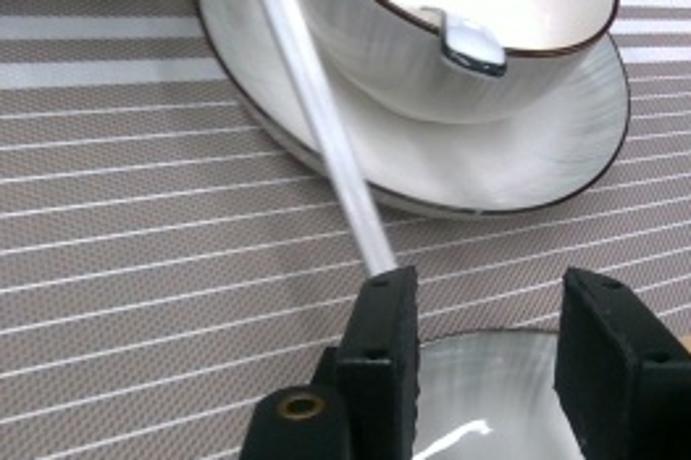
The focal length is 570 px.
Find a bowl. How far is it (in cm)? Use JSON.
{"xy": [458, 48], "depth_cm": 13.8}
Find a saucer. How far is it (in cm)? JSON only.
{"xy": [508, 166], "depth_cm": 23.6}
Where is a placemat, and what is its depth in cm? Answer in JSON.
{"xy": [119, 266], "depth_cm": 17.6}
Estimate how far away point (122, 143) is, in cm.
19.5
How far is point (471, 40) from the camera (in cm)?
14.3
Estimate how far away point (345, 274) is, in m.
0.20
